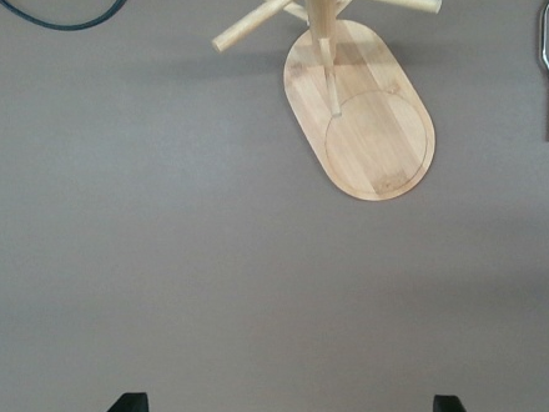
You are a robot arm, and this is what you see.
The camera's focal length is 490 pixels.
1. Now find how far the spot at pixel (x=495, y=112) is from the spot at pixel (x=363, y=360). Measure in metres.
Around 0.342 metres, point to point.
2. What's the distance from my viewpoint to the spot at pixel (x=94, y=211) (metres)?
The depth is 0.625 metres.
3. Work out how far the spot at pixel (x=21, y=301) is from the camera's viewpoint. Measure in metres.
Roughly 0.644 metres.
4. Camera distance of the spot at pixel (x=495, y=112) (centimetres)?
The camera is 55.9 centimetres from the spot at pixel (x=495, y=112).
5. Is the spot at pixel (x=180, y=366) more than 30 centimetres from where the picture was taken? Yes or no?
yes
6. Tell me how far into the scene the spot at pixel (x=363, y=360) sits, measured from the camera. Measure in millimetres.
I'd estimate 594 millimetres.
